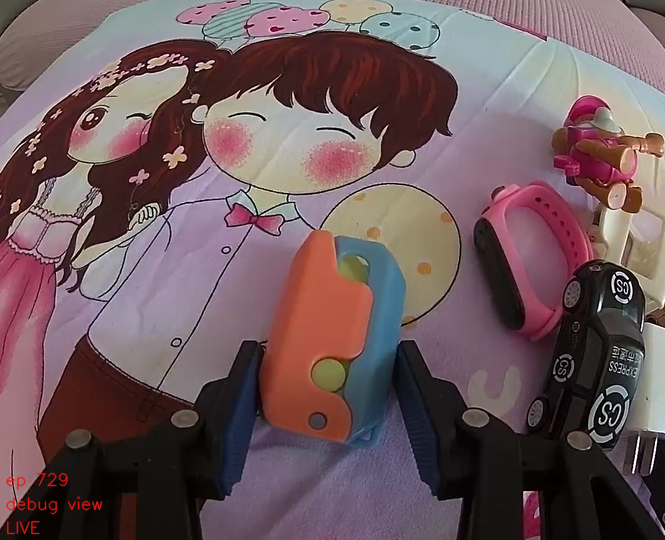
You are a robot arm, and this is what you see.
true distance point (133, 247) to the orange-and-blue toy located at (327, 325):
10.1 cm.
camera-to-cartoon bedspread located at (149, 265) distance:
14.4 cm.
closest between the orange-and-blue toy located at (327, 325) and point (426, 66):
The orange-and-blue toy located at (327, 325).
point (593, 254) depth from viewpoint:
12.3 cm.
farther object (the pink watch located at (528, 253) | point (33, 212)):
Point (33, 212).
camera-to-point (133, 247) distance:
14.8 cm.
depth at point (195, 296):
13.7 cm.
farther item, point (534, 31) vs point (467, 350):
Point (534, 31).
